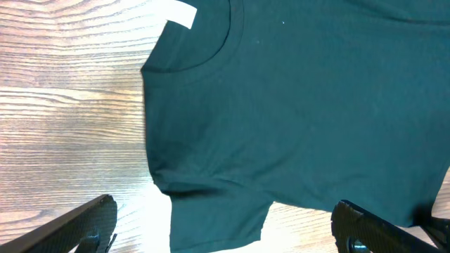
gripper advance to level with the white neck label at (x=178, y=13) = 26.7 centimeters
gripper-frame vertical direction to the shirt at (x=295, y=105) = down
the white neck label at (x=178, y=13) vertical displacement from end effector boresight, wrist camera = up by 7.5 centimeters
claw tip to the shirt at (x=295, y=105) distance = 30.3 centimeters
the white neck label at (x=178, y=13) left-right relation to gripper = left
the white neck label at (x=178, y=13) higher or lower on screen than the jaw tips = higher
